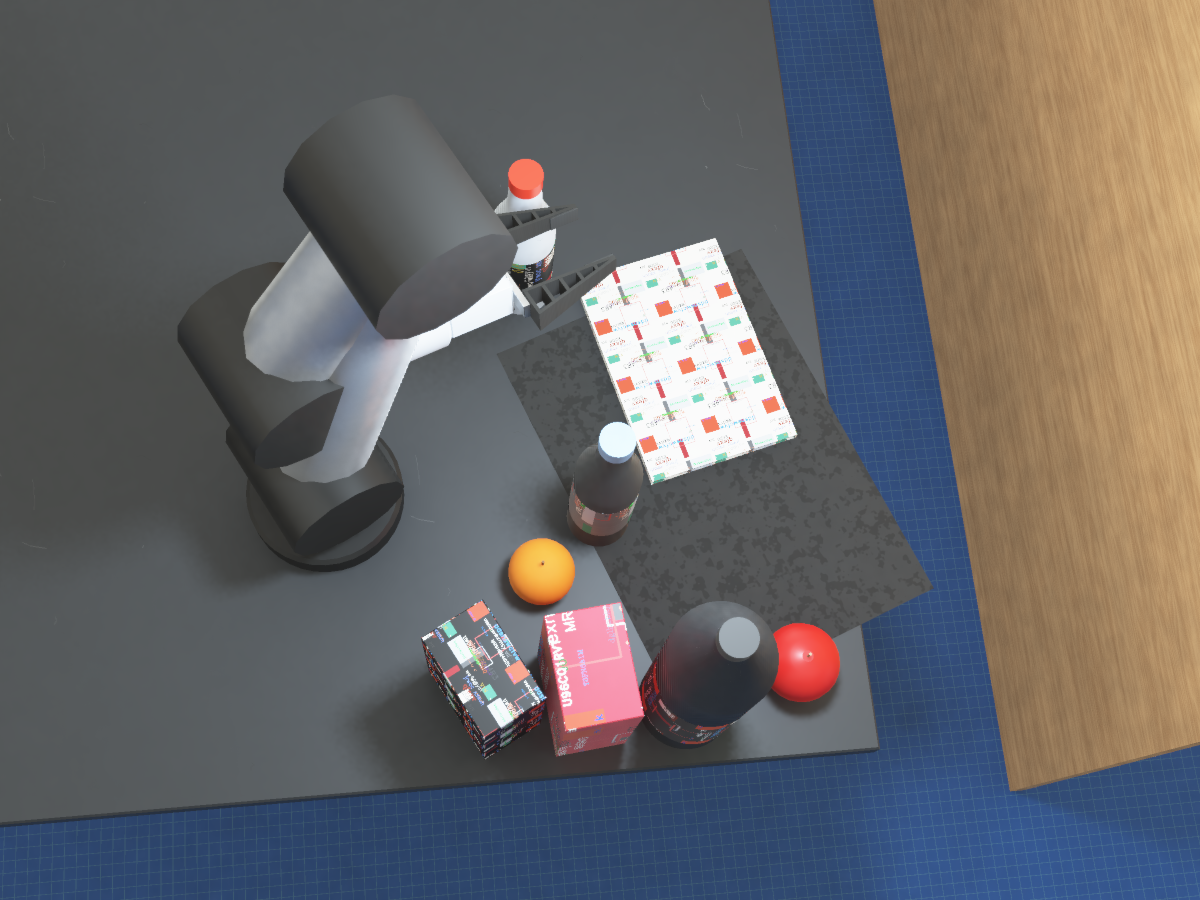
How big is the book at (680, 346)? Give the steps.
Real size ≈ 22.5 cm
Endpoints: (647, 258), (724, 460)
Size in the image = sqrt((724 - 647)^2 + (460 - 258)^2) = 216 px
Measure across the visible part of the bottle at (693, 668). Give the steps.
Real size ≈ 8.3 cm
Endpoints: (661, 648), (753, 705)
Size in the image = sqrt((753 - 661)^2 + (705 - 648)^2) = 108 px
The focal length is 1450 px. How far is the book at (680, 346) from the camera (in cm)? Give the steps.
Depth = focal length * real size / size in the image = 1450 * 22.5 / 216 = 151.0 cm
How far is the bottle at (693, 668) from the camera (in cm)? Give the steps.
Depth = focal length * real size / size in the image = 1450 * 8.3 / 108 = 111.4 cm
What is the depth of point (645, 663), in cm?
135.3
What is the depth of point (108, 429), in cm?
138.6
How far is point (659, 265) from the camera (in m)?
1.469
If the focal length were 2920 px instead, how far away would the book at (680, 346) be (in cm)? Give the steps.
Depth = focal length * real size / size in the image = 2920 * 22.5 / 216 = 304.2 cm
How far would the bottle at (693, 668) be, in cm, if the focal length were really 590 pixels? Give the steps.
Depth = focal length * real size / size in the image = 590 * 8.3 / 108 = 45.3 cm
